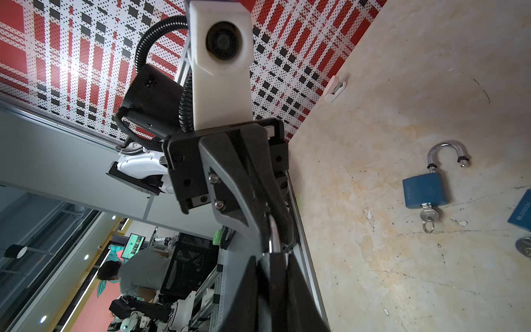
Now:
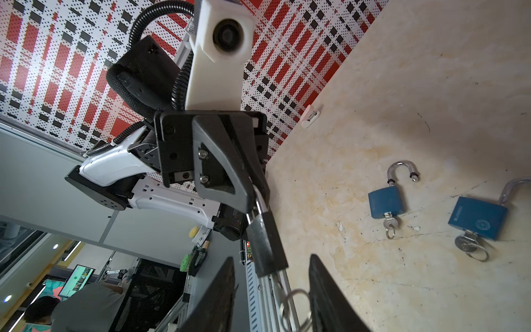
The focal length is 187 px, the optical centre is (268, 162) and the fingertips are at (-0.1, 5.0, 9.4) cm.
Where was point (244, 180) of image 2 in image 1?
[255, 214]
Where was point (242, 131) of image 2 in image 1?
[255, 146]
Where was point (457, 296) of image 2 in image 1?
[512, 307]
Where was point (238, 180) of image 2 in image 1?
[250, 213]
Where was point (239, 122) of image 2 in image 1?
[251, 137]
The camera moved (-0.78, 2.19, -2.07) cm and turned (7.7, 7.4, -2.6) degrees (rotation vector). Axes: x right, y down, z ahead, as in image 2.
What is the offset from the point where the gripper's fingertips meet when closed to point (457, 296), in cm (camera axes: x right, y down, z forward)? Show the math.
Same point in image 1: (512, 307)
Lens distortion: small
With the camera's turn undone = (512, 307) rotated by (-7.7, -7.4, 2.6) degrees = (472, 336)
Shift in y = 336 − 296 = 40 px
Pixels from centre = 336 − 162 = 174 px
Depth = (focal length × move down − pixels from centre × move ahead) / shift = (187 × 2.19 − 174 × (-2.07)) / 40 = (409.53 − (-360.18)) / 40 = 769.71 / 40 = 19.2 cm
Right of the camera ≈ 19.5 cm
Down from the camera ≈ 13.0 cm
Offset = (right, down, depth) − fingertips = (19.5, 13.0, 19.2) − (-0.1, 5.0, 9.4) = (19.6, 8.0, 9.8) cm
Is that point where the fingertips would close? no
